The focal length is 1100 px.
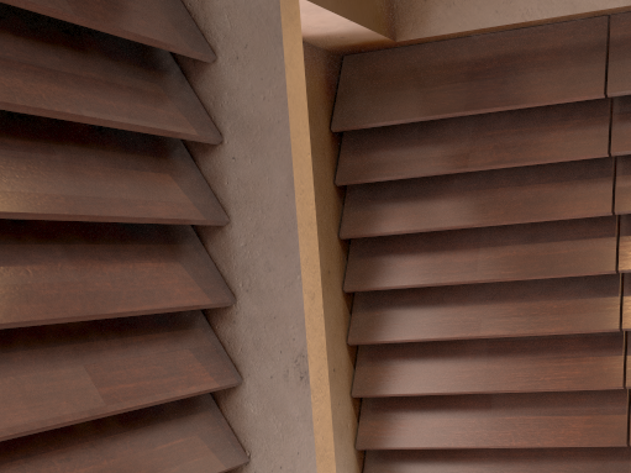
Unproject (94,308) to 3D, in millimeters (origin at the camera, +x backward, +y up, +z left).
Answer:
(-2146, -139, 421)

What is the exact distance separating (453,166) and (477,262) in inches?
13.3

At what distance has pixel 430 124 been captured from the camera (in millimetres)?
3869

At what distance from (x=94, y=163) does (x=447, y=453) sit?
200cm

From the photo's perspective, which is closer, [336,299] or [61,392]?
[61,392]

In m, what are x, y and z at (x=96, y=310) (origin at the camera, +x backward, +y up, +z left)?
(-2.15, -0.14, 0.42)

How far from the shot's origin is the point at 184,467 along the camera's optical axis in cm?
238

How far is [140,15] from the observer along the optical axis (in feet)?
7.95

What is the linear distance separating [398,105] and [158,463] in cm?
189

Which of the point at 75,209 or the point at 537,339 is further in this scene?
the point at 537,339

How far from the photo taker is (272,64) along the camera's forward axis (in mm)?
2578

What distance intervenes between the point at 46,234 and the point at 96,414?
362 mm

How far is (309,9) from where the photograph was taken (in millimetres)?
3385

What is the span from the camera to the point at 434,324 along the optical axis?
378 cm

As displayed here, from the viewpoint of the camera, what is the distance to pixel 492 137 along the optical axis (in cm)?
372

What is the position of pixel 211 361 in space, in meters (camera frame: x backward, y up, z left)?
(-2.55, -0.29, 0.24)

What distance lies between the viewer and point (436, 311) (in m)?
3.80

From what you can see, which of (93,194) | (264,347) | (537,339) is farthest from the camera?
(537,339)

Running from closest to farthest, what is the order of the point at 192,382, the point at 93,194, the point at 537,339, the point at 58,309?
the point at 58,309
the point at 93,194
the point at 192,382
the point at 537,339

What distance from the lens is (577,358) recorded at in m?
3.58

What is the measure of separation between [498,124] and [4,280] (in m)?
2.16

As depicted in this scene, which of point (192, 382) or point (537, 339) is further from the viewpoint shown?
point (537, 339)

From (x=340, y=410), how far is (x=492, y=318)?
24.7 inches
